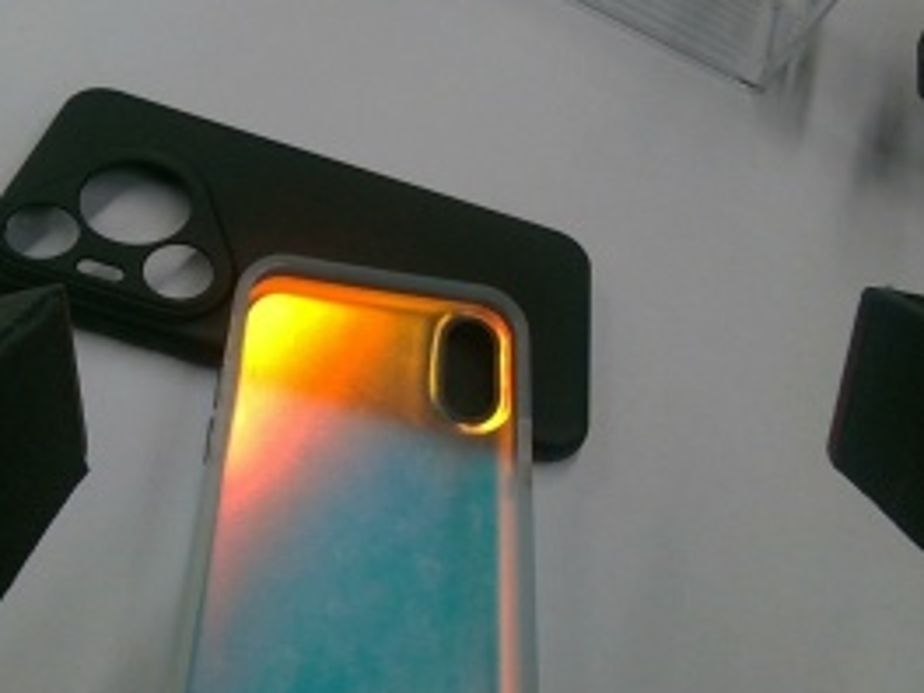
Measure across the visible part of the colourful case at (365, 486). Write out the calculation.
True span ≈ 7.9 cm
Edge pixels: (204, 486), (530, 486)
Span in the image = 530 - 204 = 326 px
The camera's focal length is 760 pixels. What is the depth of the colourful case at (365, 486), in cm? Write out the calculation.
Depth = focal length · true span / span in the image = 760 · 7.9 / 326 = 18.4 cm
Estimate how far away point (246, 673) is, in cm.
15.5
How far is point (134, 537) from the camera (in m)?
0.166
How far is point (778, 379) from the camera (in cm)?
23.9
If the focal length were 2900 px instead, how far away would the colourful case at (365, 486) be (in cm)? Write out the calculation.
Depth = focal length · true span / span in the image = 2900 · 7.9 / 326 = 70.3 cm
